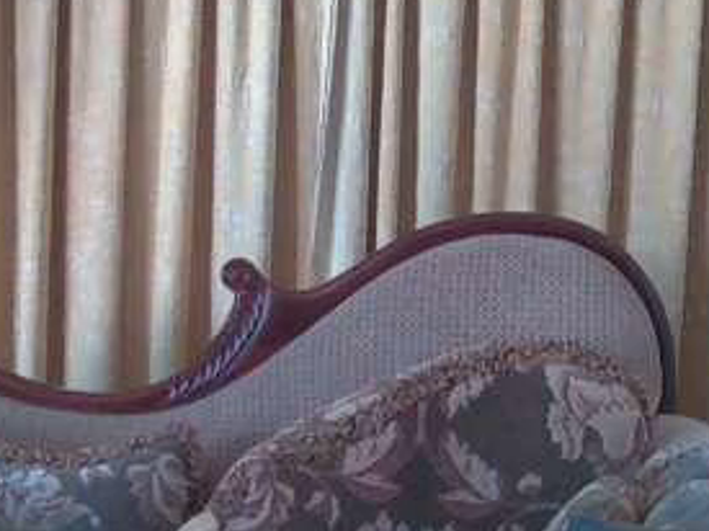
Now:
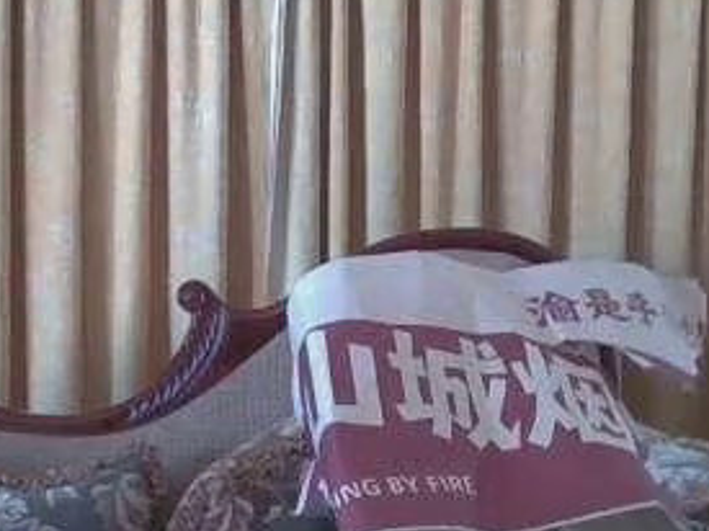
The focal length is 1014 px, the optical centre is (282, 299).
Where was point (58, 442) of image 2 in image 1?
[95, 419]
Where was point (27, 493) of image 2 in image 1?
[61, 470]
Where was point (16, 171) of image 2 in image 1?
[59, 143]
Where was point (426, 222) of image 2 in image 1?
[479, 207]
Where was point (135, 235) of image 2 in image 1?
[178, 213]
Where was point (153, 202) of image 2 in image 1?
[197, 179]
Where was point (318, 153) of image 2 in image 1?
[369, 133]
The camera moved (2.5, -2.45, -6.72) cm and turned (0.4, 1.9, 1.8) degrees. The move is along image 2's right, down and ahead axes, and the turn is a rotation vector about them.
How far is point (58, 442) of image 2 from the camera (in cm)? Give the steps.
In image 1: (95, 419)
Lens distortion: small
Corrected for the turn = (95, 419) rotated by (-0.4, -1.9, -1.8) degrees = (64, 433)
Disparity in y = 433 − 442 = -9 px, too small to triangulate
Estimated depth ≈ 188.7 cm
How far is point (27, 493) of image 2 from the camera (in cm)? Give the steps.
In image 1: (61, 470)
Lens distortion: small
Corrected for the turn = (61, 470) rotated by (-0.4, -1.9, -1.8) degrees = (31, 486)
Disparity in y = 486 − 493 = -7 px, too small to triangulate
Estimated depth ≈ 173.9 cm
